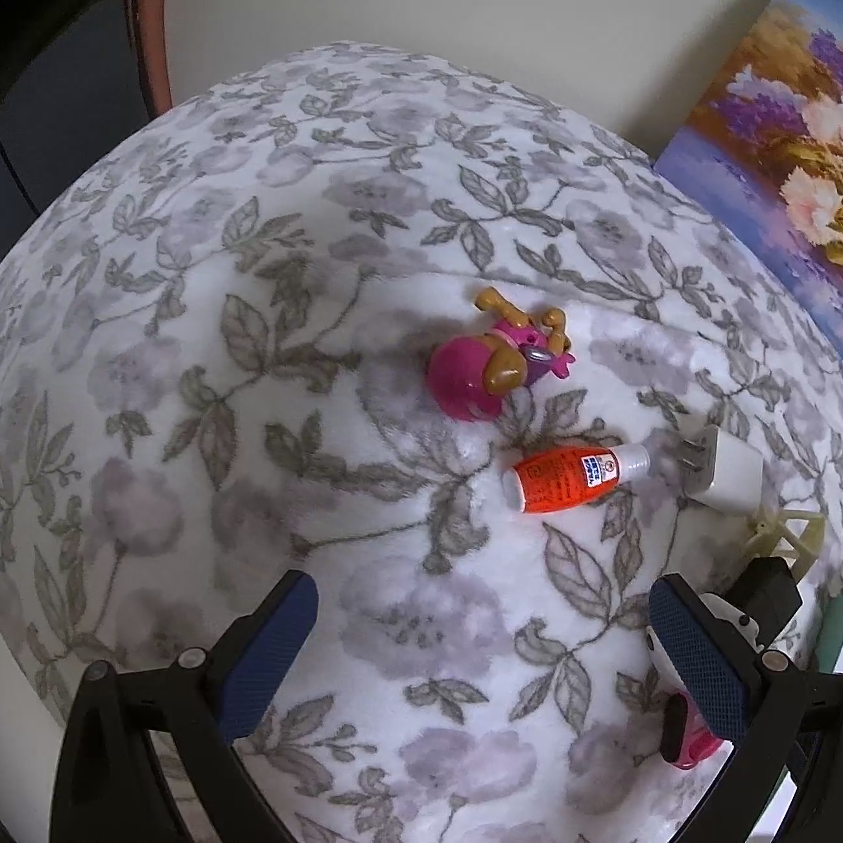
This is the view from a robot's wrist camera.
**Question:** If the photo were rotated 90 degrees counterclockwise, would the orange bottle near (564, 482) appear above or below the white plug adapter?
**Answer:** Below.

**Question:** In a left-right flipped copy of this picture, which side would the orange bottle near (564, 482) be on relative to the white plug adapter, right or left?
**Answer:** Right.

